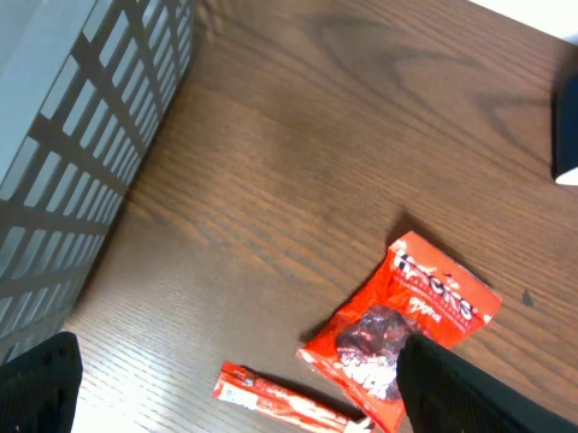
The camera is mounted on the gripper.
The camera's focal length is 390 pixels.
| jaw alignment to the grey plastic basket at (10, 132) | left: 0.069 m, then up: 0.043 m |
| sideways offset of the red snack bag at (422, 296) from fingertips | right: 0.165 m |
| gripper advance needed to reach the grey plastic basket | 0.047 m |
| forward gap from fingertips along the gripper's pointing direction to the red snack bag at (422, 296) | 0.210 m |
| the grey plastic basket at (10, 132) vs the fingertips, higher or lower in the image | higher |
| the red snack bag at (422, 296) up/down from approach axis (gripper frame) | down: 0.144 m |
